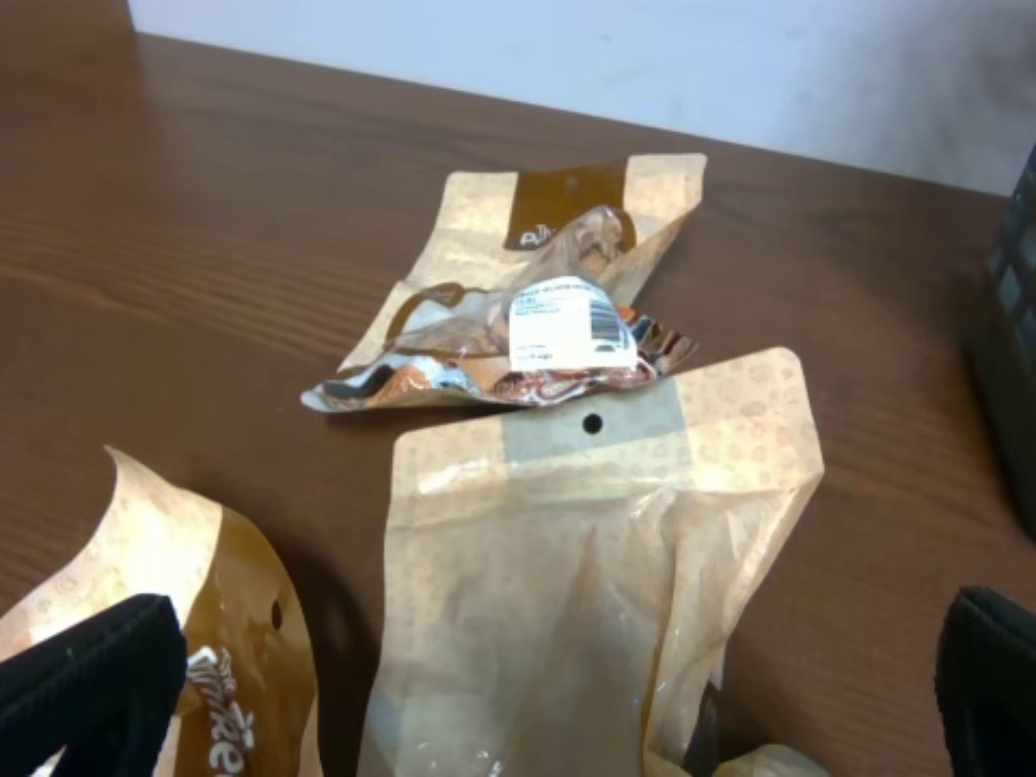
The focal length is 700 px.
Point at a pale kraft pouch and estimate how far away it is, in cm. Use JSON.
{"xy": [583, 542], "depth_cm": 20.9}
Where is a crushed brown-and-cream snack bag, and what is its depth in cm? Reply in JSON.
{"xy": [506, 326], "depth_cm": 28.8}
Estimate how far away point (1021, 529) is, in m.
0.28
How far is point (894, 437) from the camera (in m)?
0.32
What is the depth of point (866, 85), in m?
0.50
